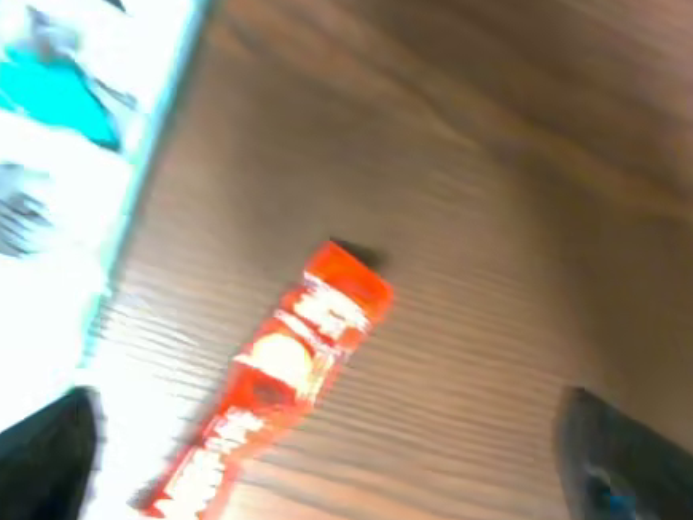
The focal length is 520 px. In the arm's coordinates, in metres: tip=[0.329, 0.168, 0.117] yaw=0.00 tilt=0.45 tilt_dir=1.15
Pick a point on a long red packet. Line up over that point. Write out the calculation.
Long red packet: pixel (332, 308)
Spot straight below the gripper: (267, 321)
Offset right in the picture ≈ 0.028 m
Offset up in the picture ≈ 0.005 m
Picture right, in the arm's axes = (cos(yaw), sin(yaw)) = (cos(0.00), sin(0.00)) = (1.000, 0.000)
Picture up, in the arm's axes = (-sin(yaw), cos(yaw)) = (0.000, 1.000)
Move = offset right × picture right + offset up × picture up = 0.028 × (1.000, 0.000) + 0.005 × (0.000, 1.000) = (0.028, 0.005) m
New position = tip + move = (0.329, 0.168) + (0.028, 0.005) = (0.357, 0.173) m
Length of the move = √(0.028² + 0.005²) = 0.028 m
Lined up before moving (within 0.02 m)? 0.028 ≥ 0.02, so no
